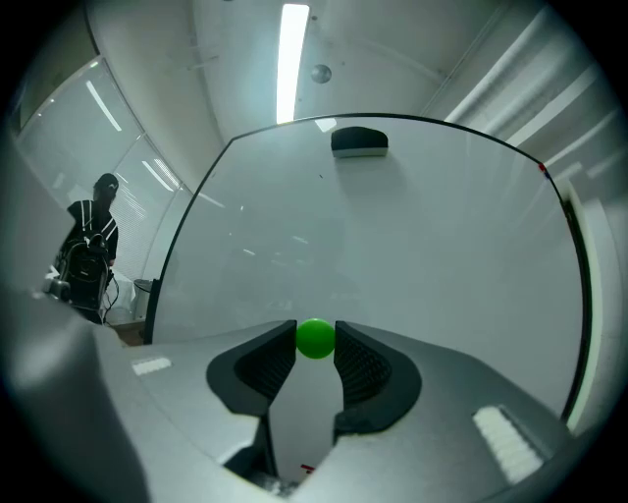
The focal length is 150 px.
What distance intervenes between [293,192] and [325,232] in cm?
11.2

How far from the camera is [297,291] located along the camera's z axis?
21.2 centimetres

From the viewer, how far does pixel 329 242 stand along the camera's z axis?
0.226 meters

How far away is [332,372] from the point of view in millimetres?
163

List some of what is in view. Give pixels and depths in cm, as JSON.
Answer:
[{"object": "green magnet", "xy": [317, 338], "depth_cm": 10.1}]

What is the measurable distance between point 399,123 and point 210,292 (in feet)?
1.949

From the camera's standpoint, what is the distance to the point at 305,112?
1.609 metres

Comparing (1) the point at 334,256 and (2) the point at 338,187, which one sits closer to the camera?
(1) the point at 334,256

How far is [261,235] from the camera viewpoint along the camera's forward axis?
262 millimetres

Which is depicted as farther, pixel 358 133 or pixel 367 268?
pixel 358 133

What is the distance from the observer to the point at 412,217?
205 millimetres

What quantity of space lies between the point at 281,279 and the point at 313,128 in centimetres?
41.0

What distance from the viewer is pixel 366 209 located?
228 mm

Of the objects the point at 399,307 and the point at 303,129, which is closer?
the point at 399,307

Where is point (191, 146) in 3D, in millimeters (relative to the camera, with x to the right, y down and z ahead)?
(-2193, -1817, 1856)

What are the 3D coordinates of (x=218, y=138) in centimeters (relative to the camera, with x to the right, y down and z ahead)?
(-204.0, -233.8, 235.1)

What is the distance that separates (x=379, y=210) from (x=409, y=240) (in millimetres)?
66

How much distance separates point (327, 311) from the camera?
193mm
